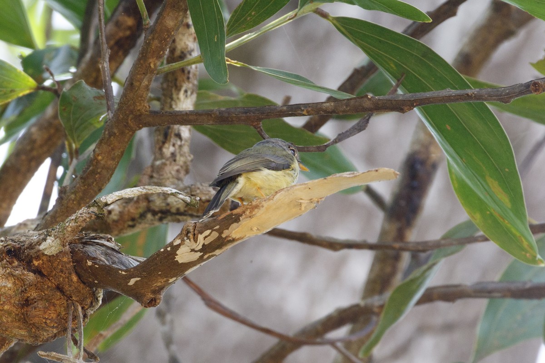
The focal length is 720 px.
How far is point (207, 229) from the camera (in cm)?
42.2
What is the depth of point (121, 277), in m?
0.436
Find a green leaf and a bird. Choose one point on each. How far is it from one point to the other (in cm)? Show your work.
Green leaf: at (458, 135), depth: about 51.6 cm
Bird: at (256, 173), depth: about 51.3 cm
Offset across the image: about 14.7 cm
Depth offset = 51.6 - 51.3 = 0.3 cm
Distance = sqrt(offset across the image^2 + depth offset^2) = sqrt(14.7^2 + 0.3^2) = 14.7 cm
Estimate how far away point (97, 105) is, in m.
0.579
